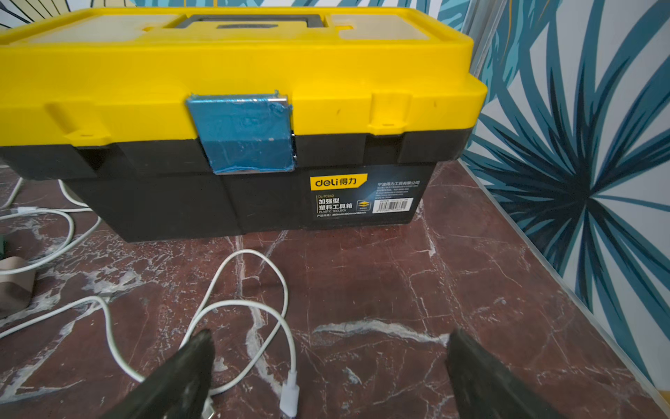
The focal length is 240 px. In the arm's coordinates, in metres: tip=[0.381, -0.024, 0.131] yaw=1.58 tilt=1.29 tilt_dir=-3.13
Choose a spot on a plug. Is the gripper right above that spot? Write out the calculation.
Plug: pixel (289, 387)
Where the gripper would land: (327, 403)
Gap right in the picture ≈ -0.027 m
Gap up in the picture ≈ 0.004 m
Picture right, in the arm's axes = (cos(yaw), sin(yaw)) = (cos(1.58), sin(1.58)) = (-0.009, 1.000)
Picture up, in the arm's axes = (-sin(yaw), cos(yaw)) = (-1.000, -0.009)
Move = gap right * picture right + gap up * picture up = -0.027 * (-0.009, 1.000) + 0.004 * (-1.000, -0.009) = (-0.004, -0.027) m
Goal = tip + move = (0.381, -0.024) + (-0.004, -0.027) = (0.377, -0.051) m
Distance to move = sqrt((-0.004)^2 + (-0.027)^2) = 0.027 m
Lined up (within 0.02 m)? 0.027 >= 0.02, so no
